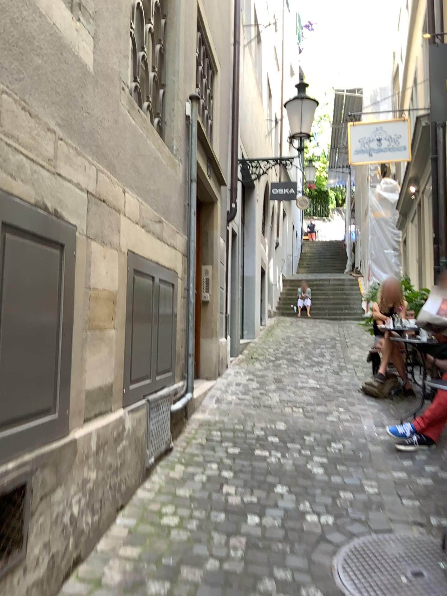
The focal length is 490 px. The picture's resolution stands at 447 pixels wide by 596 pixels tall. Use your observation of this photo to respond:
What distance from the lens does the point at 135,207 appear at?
290cm

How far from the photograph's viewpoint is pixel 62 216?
1.98 meters

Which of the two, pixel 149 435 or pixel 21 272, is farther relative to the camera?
pixel 149 435

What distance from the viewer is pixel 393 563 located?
7.37 feet

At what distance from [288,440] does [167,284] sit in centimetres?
151

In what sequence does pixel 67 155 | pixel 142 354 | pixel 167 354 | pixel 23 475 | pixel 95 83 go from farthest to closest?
pixel 167 354
pixel 142 354
pixel 95 83
pixel 67 155
pixel 23 475

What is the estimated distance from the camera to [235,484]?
2.98m

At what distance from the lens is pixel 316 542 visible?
240cm

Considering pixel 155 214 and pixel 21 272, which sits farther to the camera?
pixel 155 214

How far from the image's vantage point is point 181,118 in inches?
166

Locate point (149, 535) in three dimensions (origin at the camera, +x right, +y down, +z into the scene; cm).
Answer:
(-36, 114, 235)

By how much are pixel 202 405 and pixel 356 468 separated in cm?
173

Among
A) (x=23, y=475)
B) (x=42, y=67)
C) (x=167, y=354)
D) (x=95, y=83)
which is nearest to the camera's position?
(x=23, y=475)

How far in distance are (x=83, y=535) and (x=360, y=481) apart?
1.76 metres

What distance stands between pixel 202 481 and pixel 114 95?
225cm

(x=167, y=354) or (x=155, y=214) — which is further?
(x=167, y=354)

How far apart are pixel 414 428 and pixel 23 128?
10.7 feet

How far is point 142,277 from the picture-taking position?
305 centimetres

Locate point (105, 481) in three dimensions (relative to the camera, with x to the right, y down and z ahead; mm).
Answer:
(-576, 894, 2381)

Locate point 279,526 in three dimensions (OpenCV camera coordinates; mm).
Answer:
(281, 1176, 2529)

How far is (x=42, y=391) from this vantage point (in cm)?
182

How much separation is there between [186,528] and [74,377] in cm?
98

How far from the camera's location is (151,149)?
323 cm
